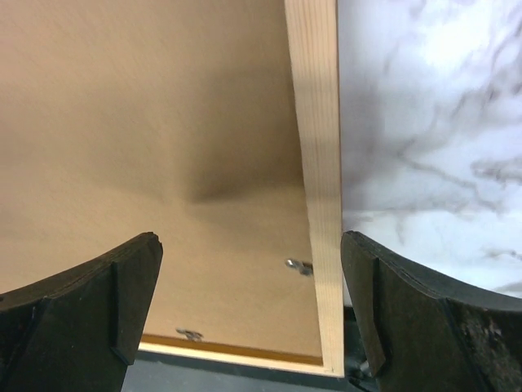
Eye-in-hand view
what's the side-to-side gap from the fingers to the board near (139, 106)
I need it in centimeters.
Left 4.9 cm.
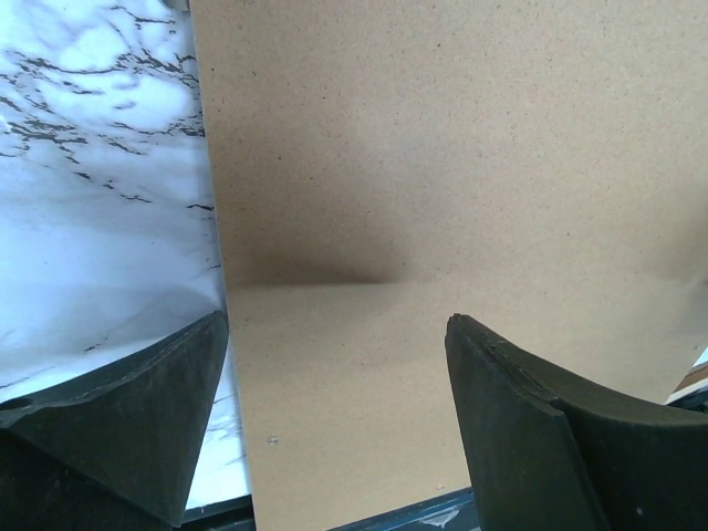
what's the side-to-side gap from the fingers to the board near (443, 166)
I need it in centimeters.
Right 3.5 cm.
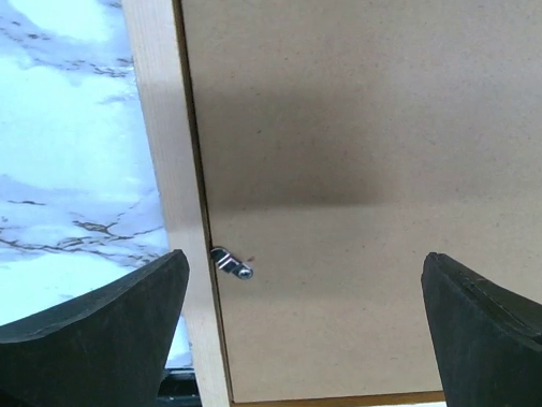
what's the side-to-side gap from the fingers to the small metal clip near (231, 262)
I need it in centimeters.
Left 3.8 cm.
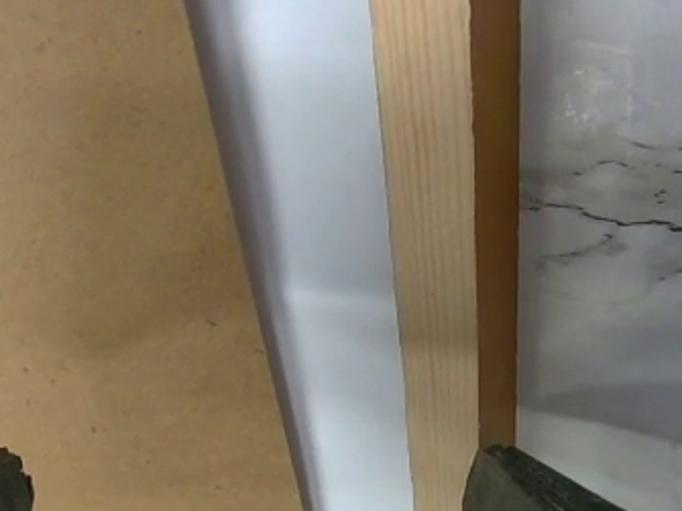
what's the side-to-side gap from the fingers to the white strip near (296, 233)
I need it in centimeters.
Right 1.0 cm.
